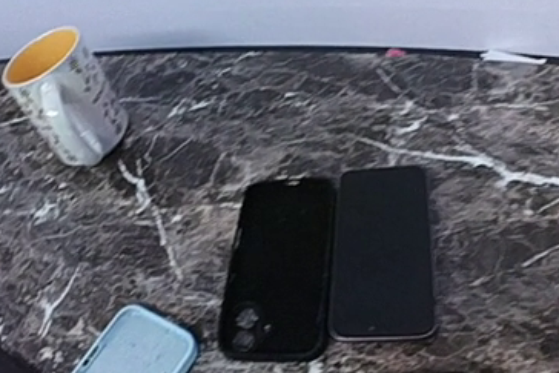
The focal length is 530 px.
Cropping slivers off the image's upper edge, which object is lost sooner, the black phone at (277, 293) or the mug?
the mug

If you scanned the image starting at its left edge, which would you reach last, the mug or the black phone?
the black phone

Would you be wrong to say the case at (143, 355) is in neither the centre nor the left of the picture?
yes

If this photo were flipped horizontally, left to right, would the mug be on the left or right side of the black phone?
right

